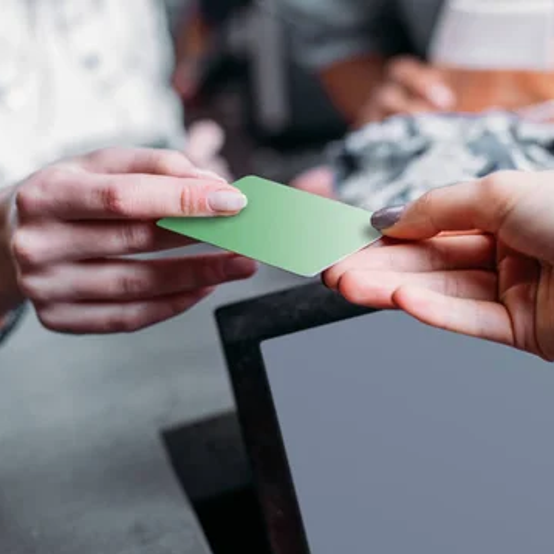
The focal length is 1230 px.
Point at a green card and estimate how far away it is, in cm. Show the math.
Pixel: (283, 228)
Opposite edges: (161, 220), (379, 234)
Apparent span = sqrt((379 - 161)^2 + (234 - 220)^2) = 218 px
True span: about 9.3 cm
Distance = focal length * true span / apparent span = 1230 * 9.3 / 218 = 52.5 cm
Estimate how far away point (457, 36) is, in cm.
78.0
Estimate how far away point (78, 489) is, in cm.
60.1
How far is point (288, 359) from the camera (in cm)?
50.6
